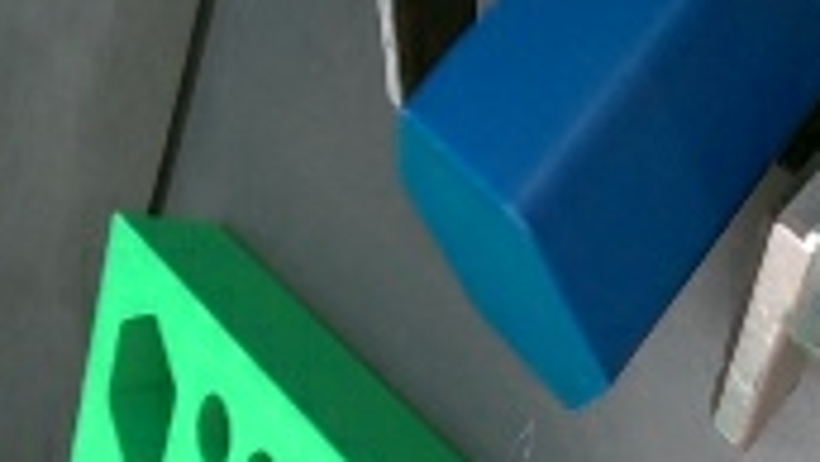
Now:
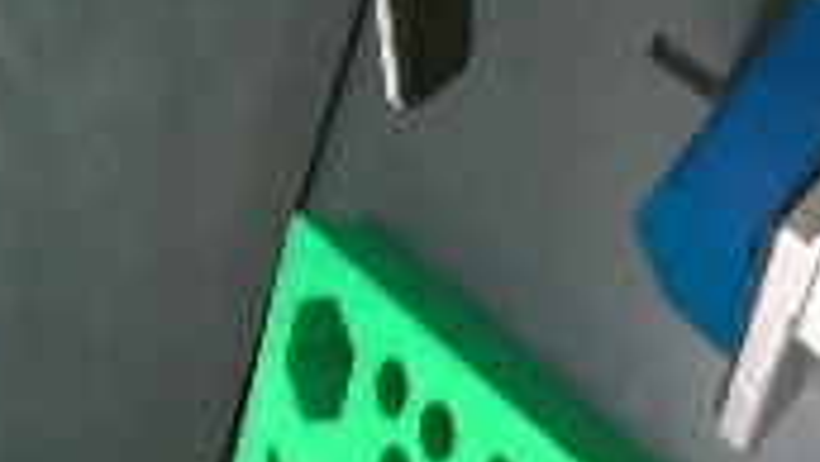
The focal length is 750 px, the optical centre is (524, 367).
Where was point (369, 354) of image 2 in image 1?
[190, 388]
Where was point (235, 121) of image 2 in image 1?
[67, 104]
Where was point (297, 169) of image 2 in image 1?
[148, 162]
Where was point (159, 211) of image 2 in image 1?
out of view
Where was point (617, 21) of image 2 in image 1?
out of view
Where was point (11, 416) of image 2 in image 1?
out of view
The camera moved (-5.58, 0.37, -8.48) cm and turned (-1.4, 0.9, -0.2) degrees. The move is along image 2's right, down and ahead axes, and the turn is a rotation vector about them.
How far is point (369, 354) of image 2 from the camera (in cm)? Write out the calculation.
Same point in image 1: (190, 388)
Lens distortion: small
With the camera's turn undone = (190, 388) rotated by (1.4, -0.9, 0.2) degrees = (176, 369)
Parallax in x = 176 - 369 = -193 px
Pixels from centre = 176 - 524 = -348 px
Depth = (focal length · move right - pixels from centre · move ahead) / parallax = (750 · (-5.58) - (-348) · (-8.48)) / (-193) = (-4185 - 2951.04) / (-193) = -7136.04 / (-193) = 37.0 cm
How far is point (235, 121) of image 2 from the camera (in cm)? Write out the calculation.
Same point in image 1: (67, 104)
Lens distortion: small, but non-square pixels can throw off triangulation
Depth by eye ≈ 43.2 cm
